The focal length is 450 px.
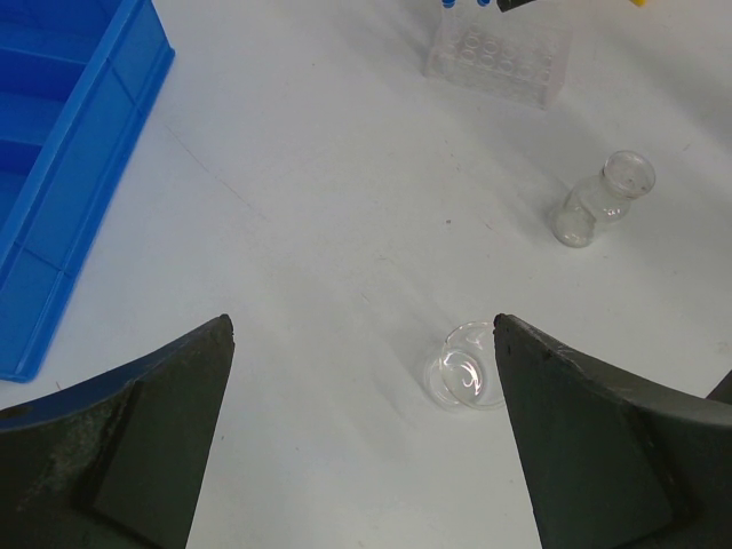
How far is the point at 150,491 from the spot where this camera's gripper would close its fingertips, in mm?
77

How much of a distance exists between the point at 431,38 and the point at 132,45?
29.4cm

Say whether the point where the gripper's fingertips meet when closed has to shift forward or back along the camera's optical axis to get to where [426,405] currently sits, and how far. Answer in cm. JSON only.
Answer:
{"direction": "forward", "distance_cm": 19.6}

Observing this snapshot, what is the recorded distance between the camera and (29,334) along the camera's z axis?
1.056ft

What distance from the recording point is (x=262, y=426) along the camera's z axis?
33.2 cm

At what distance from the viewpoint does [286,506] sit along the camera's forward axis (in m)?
0.31

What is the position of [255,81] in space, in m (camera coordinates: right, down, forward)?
(-0.114, -0.196, 0.444)

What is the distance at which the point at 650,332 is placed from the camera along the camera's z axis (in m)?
0.38

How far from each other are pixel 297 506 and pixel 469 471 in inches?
5.01

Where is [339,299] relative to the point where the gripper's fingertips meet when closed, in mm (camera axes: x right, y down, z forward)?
(-24, 0, 221)

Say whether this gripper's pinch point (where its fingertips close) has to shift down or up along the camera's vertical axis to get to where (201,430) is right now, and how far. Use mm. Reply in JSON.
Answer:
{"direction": "down", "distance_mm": 24}

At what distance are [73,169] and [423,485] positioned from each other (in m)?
0.35

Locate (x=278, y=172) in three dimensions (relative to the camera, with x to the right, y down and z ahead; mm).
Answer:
(-84, -97, 409)

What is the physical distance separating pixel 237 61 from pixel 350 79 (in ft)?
0.38

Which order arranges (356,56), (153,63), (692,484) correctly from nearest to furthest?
(692,484), (153,63), (356,56)

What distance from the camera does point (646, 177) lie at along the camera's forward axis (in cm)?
32.6

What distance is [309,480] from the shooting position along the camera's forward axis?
1.054 feet

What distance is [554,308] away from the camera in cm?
38.0

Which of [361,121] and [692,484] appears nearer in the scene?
[692,484]

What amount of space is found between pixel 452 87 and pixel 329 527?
1.358ft

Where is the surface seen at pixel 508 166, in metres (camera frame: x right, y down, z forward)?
(0.133, -0.107, 0.427)

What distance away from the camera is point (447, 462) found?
332 millimetres

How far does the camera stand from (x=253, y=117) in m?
0.43

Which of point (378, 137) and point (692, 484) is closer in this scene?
point (692, 484)

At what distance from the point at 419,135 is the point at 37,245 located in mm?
328

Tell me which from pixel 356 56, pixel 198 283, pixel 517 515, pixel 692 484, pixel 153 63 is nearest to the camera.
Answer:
pixel 692 484

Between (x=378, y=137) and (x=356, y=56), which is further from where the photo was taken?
(x=356, y=56)
